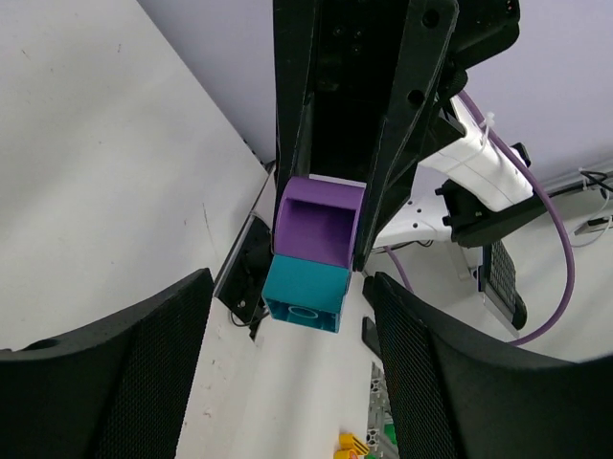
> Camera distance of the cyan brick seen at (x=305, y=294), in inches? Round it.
6 inches
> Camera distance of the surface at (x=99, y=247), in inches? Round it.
17 inches
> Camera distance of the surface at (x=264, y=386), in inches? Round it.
24 inches
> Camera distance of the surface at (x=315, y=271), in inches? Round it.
6 inches
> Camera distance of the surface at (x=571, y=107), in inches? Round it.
26 inches
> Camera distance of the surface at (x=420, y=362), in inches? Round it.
3 inches
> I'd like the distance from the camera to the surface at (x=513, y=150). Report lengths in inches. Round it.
17 inches
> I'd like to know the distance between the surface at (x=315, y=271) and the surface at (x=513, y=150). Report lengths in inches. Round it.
15 inches
